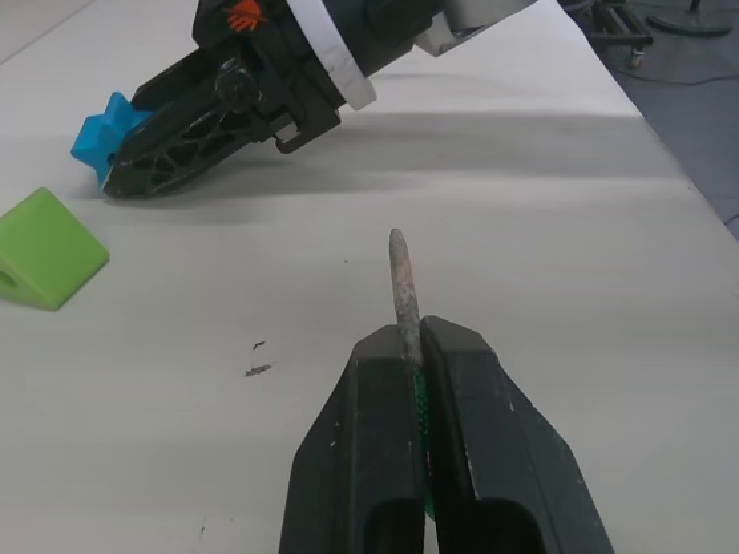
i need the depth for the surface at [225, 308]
17.1 centimeters.
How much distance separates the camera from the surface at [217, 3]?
18.5 centimeters.
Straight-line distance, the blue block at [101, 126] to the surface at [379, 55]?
11.4 centimeters.
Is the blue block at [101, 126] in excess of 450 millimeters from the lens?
No.
